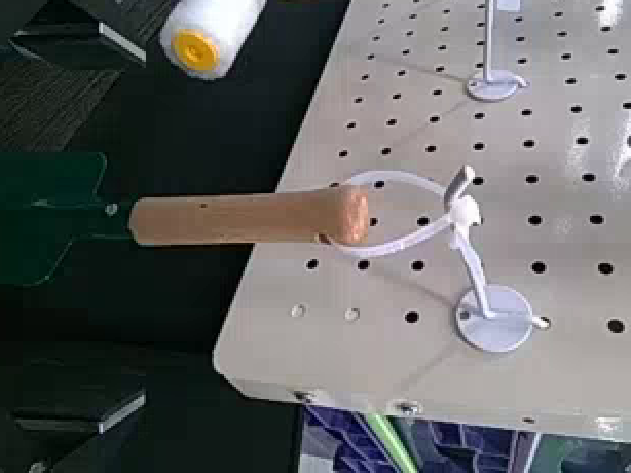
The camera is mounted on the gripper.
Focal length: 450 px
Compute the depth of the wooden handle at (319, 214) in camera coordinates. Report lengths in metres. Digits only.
0.140
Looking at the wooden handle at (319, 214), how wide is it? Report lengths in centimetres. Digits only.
1.5
